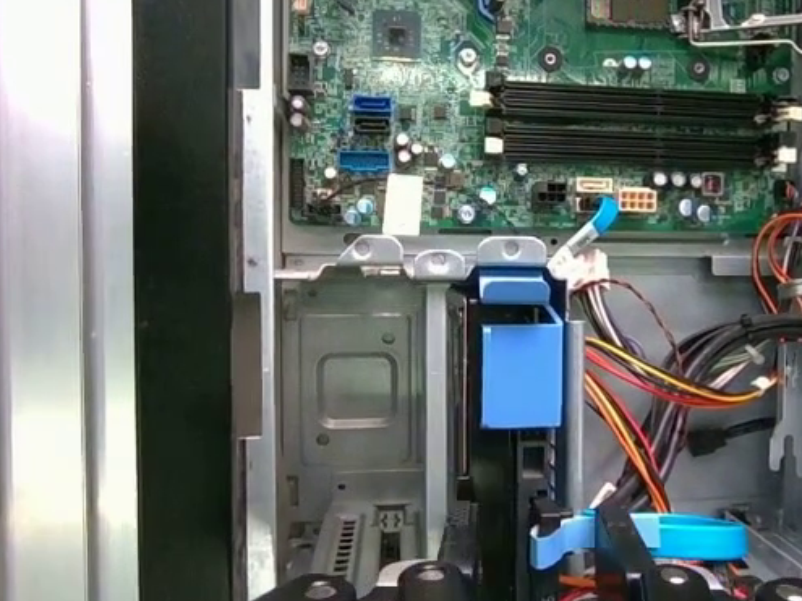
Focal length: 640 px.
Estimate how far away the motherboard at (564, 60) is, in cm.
30.5
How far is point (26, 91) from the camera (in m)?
0.286
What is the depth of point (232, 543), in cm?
13.6
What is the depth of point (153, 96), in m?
0.130
